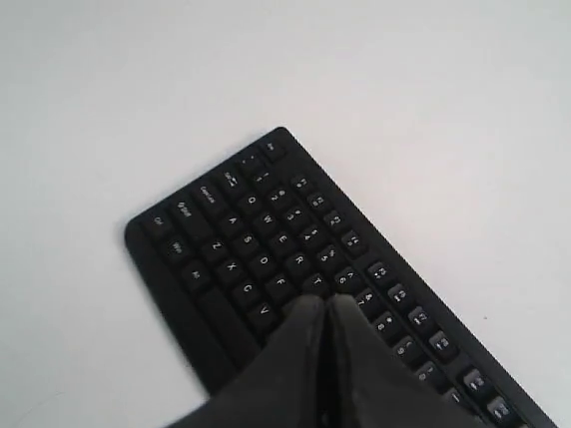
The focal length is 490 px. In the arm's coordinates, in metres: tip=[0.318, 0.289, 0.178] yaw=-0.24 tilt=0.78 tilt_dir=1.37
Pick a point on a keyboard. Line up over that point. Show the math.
Keyboard: at (261, 233)
Where the gripper would land: (326, 407)
Offset right in the image ≈ -0.044 m
Offset up in the image ≈ 0.108 m
Image right, in the arm's axes = (cos(yaw), sin(yaw)) = (cos(-0.24), sin(-0.24)) = (0.971, -0.238)
Image up, in the arm's axes = (-sin(yaw), cos(yaw)) = (0.238, 0.971)
Move = offset right * image right + offset up * image up = -0.044 * (0.971, -0.238) + 0.108 * (0.238, 0.971) = (-0.017, 0.115) m
Goal = tip + move = (0.318, 0.289) + (-0.017, 0.115) = (0.301, 0.404) m
Length of the move = sqrt((-0.017)^2 + 0.115^2) = 0.116 m
Lined up before the move (within 0.02 m)? 0.116 >= 0.02, so no
